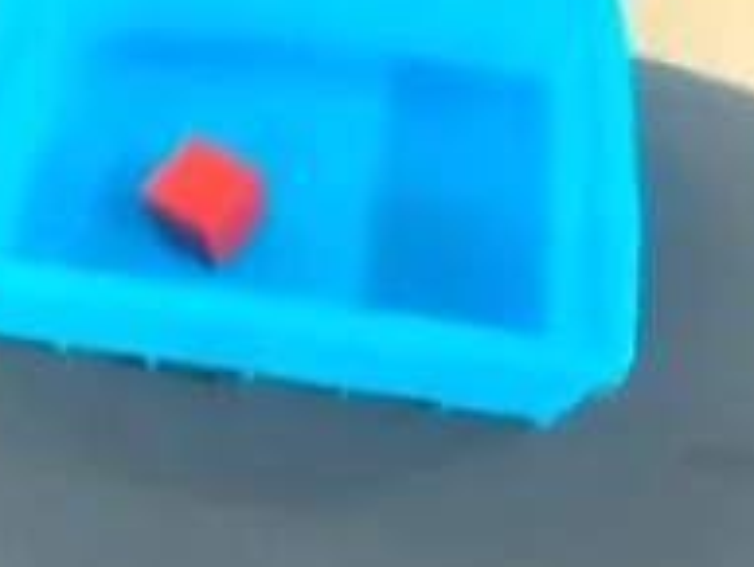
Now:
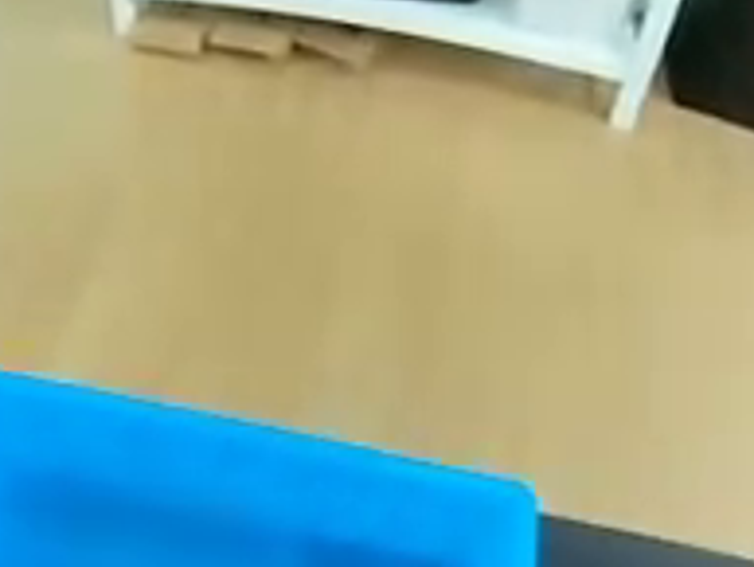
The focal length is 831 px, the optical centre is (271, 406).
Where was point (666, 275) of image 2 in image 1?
[689, 7]
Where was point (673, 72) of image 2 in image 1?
out of view
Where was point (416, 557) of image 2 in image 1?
[500, 74]
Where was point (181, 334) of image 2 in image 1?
hidden
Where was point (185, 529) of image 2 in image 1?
[268, 59]
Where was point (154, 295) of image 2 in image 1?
hidden
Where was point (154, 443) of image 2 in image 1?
out of view
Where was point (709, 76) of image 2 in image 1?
out of view
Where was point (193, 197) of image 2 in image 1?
out of view
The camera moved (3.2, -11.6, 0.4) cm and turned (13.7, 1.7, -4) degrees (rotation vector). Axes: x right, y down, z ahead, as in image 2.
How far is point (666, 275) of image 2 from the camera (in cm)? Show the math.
Same point in image 1: (689, 7)
Lens distortion: too large to triangulate
Estimated depth ≈ 137.8 cm
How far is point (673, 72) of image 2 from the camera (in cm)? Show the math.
Same point in image 1: out of view, so can't triangulate
Estimated depth ≈ 157.9 cm
